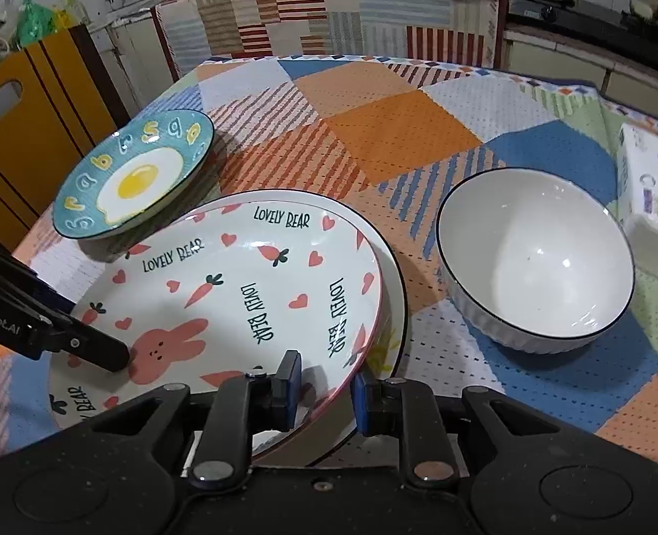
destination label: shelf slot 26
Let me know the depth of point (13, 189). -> 18.1 inches
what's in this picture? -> a black robot gripper is in front of some decorated plates and a white bowl on a table with a colorful patchwork-style cloth.
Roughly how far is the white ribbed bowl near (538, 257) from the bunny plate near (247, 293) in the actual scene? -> 7.3 inches
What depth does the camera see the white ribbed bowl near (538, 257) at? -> 8.5 inches
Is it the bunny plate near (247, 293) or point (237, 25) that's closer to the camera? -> the bunny plate near (247, 293)
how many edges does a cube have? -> a cube has 12 edges.
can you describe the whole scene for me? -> a table covered in a multicolored patchwork-print cloth holds a white bowl, a teal dish with a fried egg design, and a plate with a pink bunny, hearts and carrots resting on another plate. black gripper parts stick in from the bottom and left. behind the table there's a patterned chair or cloth-covered surface and a yellow-orange slatted thing on the left.
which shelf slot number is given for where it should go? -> it should go in shelf slot 26.
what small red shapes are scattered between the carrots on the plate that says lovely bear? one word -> hearts
